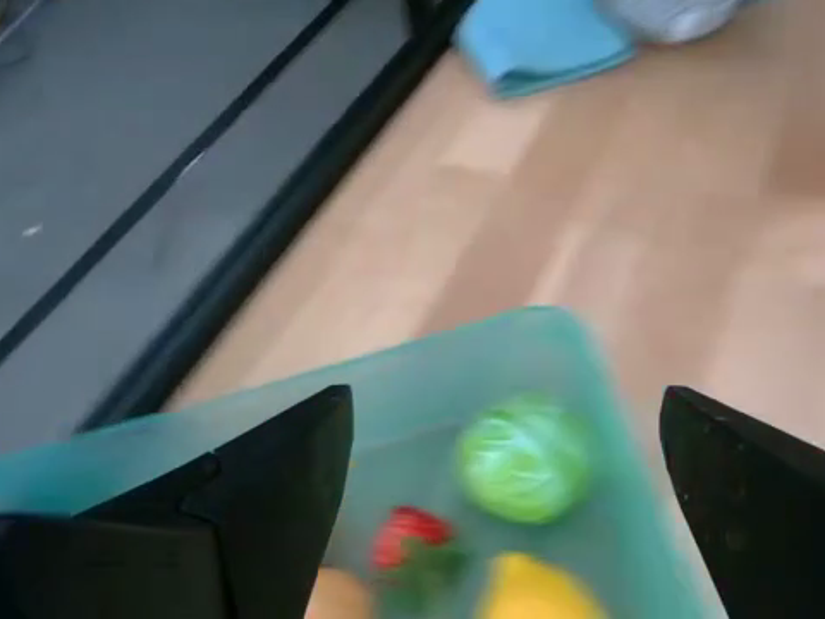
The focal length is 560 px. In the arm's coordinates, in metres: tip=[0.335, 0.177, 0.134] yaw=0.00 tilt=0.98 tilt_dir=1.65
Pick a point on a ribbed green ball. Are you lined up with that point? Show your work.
Ribbed green ball: pixel (525, 459)
Where the gripper would land if lowered vertically: (529, 551)
Error right in the picture ≈ 0.001 m
Error up in the picture ≈ 0.029 m
Picture right, in the arm's axes = (cos(yaw), sin(yaw)) = (cos(0.00), sin(0.00)) = (1.000, 0.000)
Picture up, in the arm's axes = (-sin(yaw), cos(yaw)) = (0.000, 1.000)
Move = error right × picture right + error up × picture up = 0.001 × (1.000, 0.000) + 0.029 × (0.000, 1.000) = (0.001, 0.029) m
Target = tip + move = (0.335, 0.177) + (0.001, 0.029) = (0.336, 0.206) m
Distance to move = √(0.001² + 0.029²) = 0.029 m
Lined up (within 0.02 m)? 0.029 ≥ 0.02, so no
